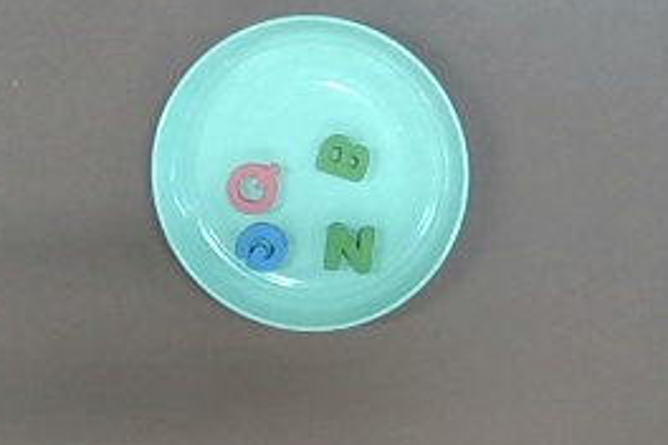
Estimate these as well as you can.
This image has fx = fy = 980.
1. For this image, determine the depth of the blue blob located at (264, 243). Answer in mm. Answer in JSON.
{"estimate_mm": 637}
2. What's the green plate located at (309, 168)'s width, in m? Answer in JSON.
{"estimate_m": 0.20}
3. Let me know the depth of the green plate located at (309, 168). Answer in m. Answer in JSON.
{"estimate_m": 0.63}
